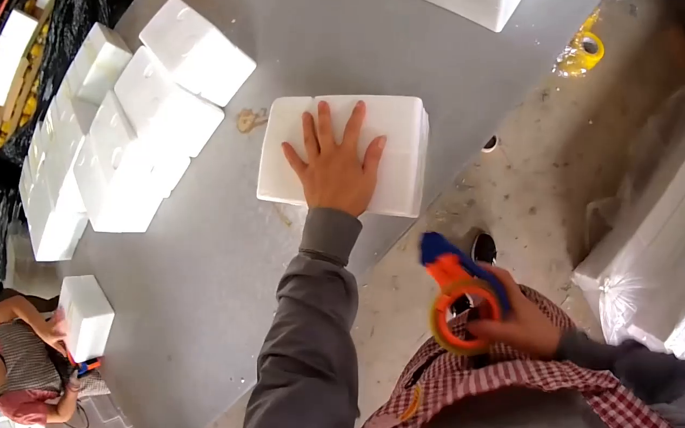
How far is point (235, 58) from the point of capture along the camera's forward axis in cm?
55.9

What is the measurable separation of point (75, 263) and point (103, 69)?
62.1cm

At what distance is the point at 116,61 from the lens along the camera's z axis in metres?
0.682

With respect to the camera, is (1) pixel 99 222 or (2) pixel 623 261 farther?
(2) pixel 623 261

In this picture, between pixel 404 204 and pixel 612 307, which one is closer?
pixel 404 204

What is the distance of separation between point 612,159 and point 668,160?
28.6 centimetres

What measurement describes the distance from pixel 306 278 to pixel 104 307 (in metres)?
0.763

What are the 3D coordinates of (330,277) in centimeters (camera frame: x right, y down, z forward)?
(-1.4, 6.7, 34.8)

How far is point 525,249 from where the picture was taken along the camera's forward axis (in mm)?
1125

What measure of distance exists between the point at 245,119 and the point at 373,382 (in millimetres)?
1215

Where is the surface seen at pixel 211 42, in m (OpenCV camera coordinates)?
(-0.234, -0.292, 0.489)

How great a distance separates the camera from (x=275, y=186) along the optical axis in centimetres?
45.8

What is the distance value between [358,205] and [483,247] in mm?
957

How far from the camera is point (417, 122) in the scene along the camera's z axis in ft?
1.294

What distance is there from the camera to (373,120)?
0.405 m

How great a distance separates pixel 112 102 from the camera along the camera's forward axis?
555 millimetres

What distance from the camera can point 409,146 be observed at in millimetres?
390

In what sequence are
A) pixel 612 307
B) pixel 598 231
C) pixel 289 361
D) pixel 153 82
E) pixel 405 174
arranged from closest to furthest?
pixel 289 361 → pixel 405 174 → pixel 153 82 → pixel 612 307 → pixel 598 231

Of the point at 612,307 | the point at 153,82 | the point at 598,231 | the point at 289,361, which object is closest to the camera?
the point at 289,361

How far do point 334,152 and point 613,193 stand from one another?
114.8cm

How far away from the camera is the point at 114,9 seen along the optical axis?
1235mm

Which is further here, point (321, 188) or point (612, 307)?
point (612, 307)

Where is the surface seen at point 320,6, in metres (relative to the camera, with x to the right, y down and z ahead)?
(-0.054, -0.421, 0.582)
